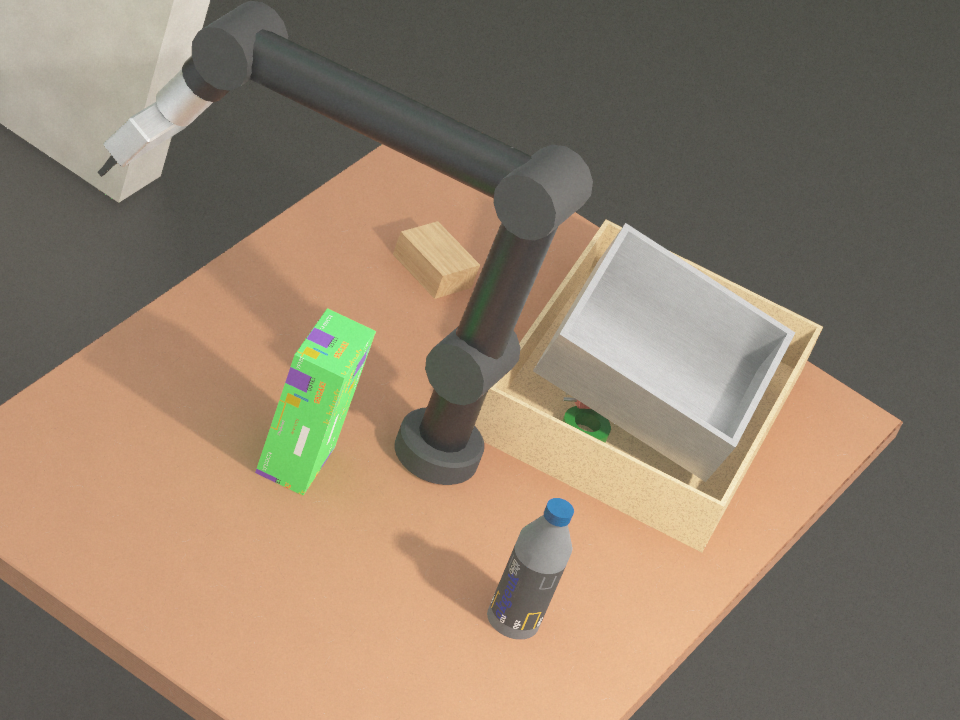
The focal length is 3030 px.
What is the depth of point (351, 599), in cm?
324.3
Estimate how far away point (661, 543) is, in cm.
345.5
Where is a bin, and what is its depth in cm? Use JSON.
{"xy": [665, 353], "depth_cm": 357.5}
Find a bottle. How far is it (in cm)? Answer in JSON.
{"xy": [532, 573], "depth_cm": 320.7}
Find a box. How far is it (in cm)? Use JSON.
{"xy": [315, 401], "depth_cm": 326.1}
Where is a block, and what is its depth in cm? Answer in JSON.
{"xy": [436, 259], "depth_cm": 366.7}
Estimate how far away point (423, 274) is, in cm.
367.4
